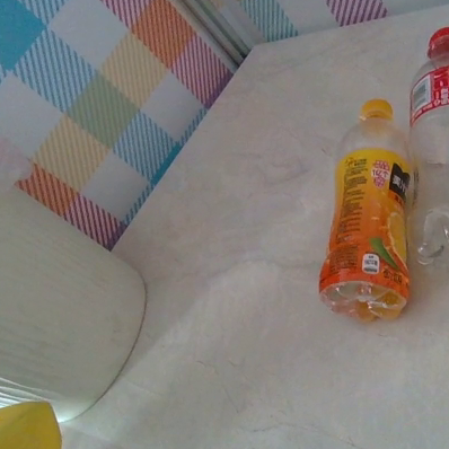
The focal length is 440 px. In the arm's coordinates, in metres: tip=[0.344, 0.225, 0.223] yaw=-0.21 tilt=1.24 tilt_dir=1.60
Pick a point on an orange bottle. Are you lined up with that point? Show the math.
Orange bottle: at (364, 275)
Where the gripper would land if it went straight down: below the image
Error right in the image ≈ -0.031 m
Error up in the image ≈ 0.148 m
Image right, in the arm's axes = (cos(yaw), sin(yaw)) = (cos(-0.21), sin(-0.21)) = (0.978, -0.208)
Image up, in the arm's axes = (-sin(yaw), cos(yaw)) = (0.208, 0.978)
Move = error right × image right + error up × image up = -0.031 × (0.978, -0.208) + 0.148 × (0.208, 0.978) = (0.000, 0.151) m
Goal = tip + move = (0.344, 0.225) + (0.000, 0.151) = (0.344, 0.376) m
Length of the move = √(0.000² + 0.151²) = 0.151 m
Lined up (within 0.02 m)? 0.151 ≥ 0.02, so no
